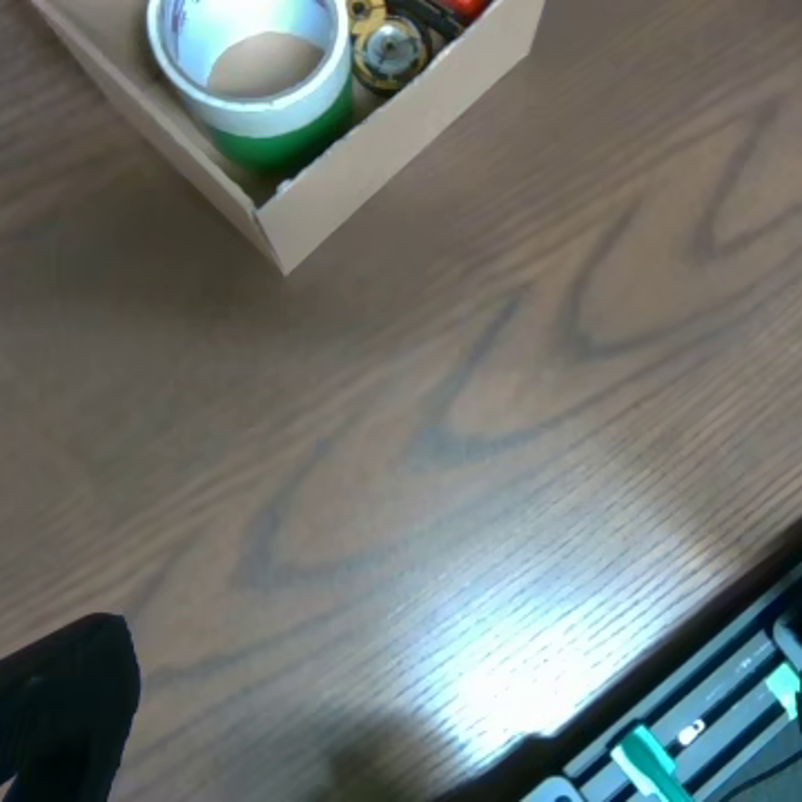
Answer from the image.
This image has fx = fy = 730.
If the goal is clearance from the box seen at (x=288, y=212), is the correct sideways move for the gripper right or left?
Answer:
right
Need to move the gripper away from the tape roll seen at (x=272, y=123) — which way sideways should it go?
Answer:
right
